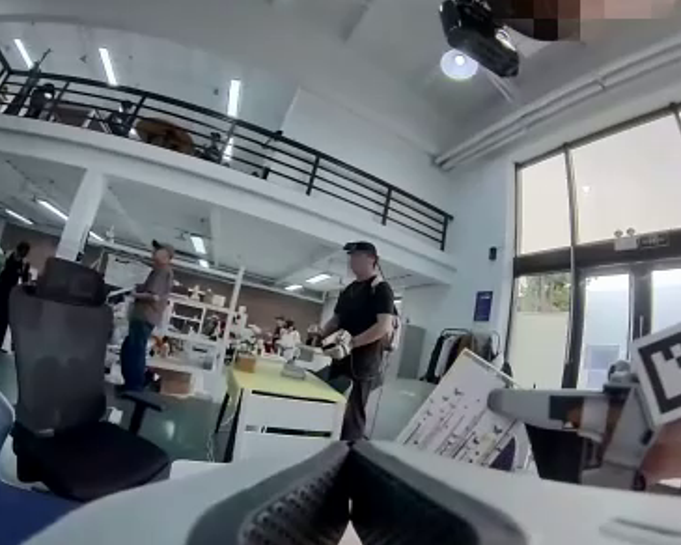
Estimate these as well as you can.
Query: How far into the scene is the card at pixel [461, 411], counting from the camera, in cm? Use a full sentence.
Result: Seen from the camera, the card at pixel [461, 411] lies at a depth of 24.6 centimetres.
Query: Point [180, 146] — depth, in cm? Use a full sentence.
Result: In this image, the depth of point [180, 146] is roughly 358.2 centimetres.
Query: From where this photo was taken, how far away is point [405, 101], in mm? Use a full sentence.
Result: Seen from the camera, point [405, 101] lies at a depth of 4902 millimetres.
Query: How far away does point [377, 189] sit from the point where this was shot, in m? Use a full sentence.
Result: In camera coordinates, point [377, 189] has a depth of 4.559 metres.
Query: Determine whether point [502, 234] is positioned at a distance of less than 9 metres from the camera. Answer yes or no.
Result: yes
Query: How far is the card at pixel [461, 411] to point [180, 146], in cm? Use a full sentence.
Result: The distance of the card at pixel [461, 411] from point [180, 146] is about 453.4 centimetres.
